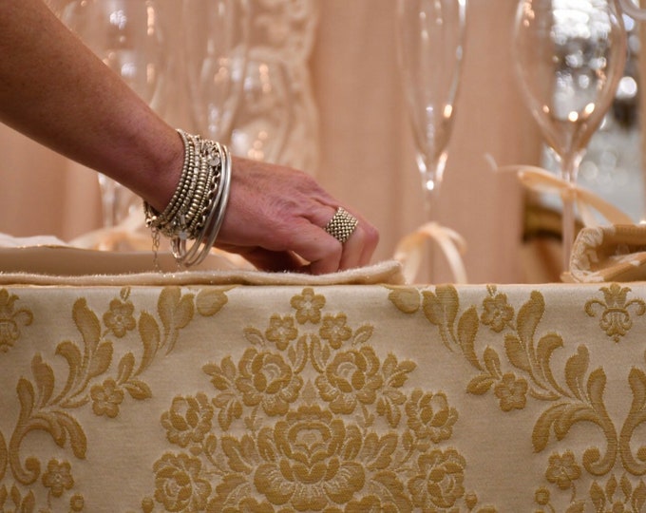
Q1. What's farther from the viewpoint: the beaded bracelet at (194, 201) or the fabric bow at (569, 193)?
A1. Comparing the beaded bracelet at (194, 201) with the fabric bow at (569, 193), the object at greater depth is the fabric bow.

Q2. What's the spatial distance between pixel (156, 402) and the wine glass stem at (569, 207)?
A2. Pixel (156, 402) and the wine glass stem at (569, 207) are 35.9 cm apart.

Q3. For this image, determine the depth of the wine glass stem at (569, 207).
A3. The camera sees the wine glass stem at (569, 207) at a depth of 84.6 cm.

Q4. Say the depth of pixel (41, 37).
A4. The camera sees pixel (41, 37) at a depth of 61.1 cm.

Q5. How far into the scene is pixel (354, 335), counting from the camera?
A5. The distance between the lens and pixel (354, 335) is 60.9 cm.

